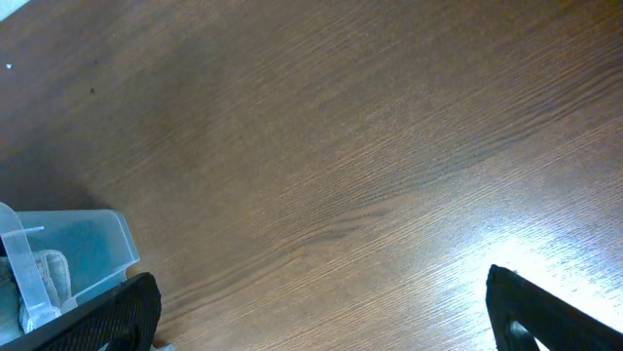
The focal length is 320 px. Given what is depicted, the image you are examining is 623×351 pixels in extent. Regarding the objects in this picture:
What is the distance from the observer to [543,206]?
1.013ft

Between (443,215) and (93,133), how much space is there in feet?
1.318

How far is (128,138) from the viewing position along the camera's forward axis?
36.2 centimetres

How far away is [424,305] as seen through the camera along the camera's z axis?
32.4 centimetres

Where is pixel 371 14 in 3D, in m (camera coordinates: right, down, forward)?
(0.065, -0.167, 0.328)

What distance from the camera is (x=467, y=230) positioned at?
31.8 centimetres

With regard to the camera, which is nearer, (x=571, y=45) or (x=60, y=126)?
(x=571, y=45)

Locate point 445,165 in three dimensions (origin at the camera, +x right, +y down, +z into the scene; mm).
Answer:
(139, -9, 320)

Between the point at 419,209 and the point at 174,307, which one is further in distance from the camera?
the point at 174,307

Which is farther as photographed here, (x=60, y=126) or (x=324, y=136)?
(x=60, y=126)

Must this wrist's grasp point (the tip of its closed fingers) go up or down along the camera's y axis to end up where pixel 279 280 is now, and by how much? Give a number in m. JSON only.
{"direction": "down", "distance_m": 0.080}

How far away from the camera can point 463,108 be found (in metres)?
0.317

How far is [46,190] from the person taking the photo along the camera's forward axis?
0.375 m

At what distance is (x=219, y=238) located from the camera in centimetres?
34.9

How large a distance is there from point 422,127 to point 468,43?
0.095m

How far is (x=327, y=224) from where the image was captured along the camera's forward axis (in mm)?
335

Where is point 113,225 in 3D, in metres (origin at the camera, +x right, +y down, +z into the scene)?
(-0.218, 0.057, 0.350)

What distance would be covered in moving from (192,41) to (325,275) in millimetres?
296

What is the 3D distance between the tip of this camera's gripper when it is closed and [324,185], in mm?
242

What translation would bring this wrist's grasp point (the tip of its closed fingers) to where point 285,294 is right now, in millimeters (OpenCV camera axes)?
(-25, 95, 246)

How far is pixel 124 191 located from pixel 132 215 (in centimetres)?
3.0

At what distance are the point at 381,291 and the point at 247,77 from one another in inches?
10.56

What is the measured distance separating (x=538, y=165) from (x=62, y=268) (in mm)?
443

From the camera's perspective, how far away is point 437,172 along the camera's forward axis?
1.053 ft

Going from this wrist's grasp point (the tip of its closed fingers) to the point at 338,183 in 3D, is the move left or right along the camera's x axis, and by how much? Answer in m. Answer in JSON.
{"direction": "right", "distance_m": 0.031}
